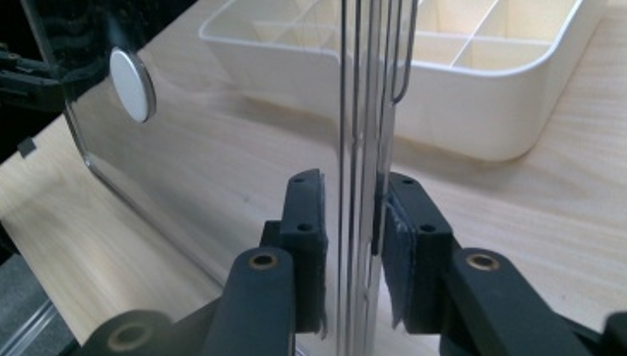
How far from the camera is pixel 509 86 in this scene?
7.13 inches

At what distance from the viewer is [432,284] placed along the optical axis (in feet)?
0.251

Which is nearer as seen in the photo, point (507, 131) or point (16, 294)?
point (507, 131)

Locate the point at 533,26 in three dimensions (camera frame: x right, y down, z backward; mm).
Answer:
(165, -113, -277)

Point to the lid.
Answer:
(213, 145)

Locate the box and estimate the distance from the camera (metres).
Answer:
(471,50), 0.249 metres

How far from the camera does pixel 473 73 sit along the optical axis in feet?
0.599

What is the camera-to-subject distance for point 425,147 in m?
0.263

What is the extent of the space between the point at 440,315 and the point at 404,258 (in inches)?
0.54

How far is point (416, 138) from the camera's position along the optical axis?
0.258m

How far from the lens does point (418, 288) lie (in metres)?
0.077

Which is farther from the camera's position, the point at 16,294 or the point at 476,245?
the point at 16,294

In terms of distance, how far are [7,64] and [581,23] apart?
397 mm

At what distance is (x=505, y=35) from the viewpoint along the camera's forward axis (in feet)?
0.953

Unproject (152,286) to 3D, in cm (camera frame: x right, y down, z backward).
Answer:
(-11.8, 7.9, -27.2)

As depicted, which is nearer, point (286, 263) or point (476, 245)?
point (286, 263)

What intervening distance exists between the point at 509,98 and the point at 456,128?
0.131 feet

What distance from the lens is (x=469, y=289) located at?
6.3 cm

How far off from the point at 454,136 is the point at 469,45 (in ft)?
0.216
